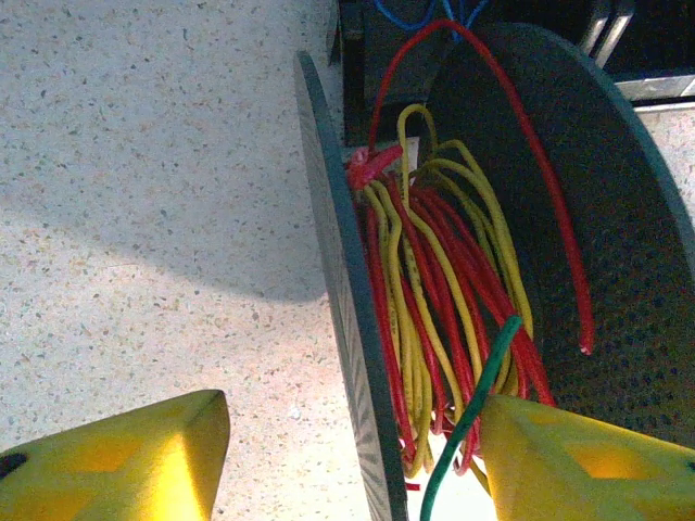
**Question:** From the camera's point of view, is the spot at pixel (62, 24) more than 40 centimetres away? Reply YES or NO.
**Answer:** NO

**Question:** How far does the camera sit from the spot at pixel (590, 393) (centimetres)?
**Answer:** 11.0 centimetres

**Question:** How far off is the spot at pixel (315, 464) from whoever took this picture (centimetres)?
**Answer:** 28.8 centimetres

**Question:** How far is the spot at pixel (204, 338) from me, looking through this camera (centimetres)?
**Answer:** 26.7 centimetres

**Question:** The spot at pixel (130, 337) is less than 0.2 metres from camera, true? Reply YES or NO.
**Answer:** NO

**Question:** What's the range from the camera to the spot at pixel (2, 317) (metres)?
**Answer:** 0.252 metres

